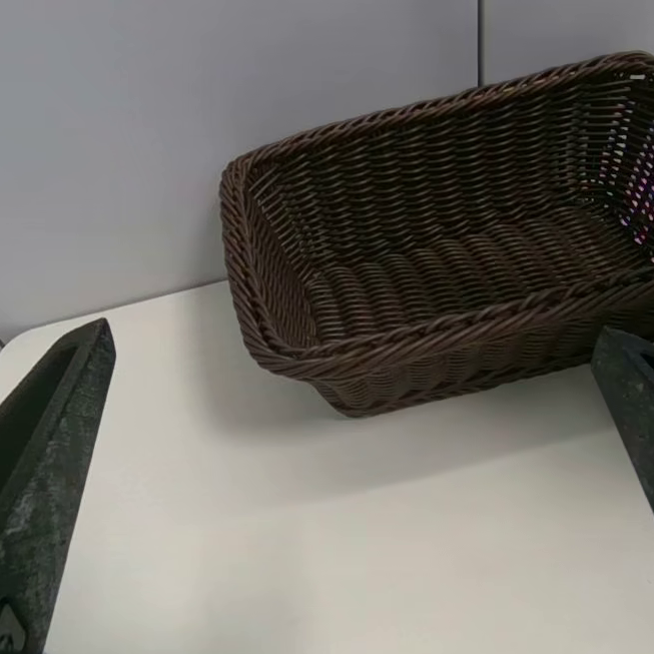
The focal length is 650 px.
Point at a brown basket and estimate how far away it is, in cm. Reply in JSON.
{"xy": [465, 226], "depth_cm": 47.3}
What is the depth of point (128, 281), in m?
0.505
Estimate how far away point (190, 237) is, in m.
0.484
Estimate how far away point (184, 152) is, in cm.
43.2
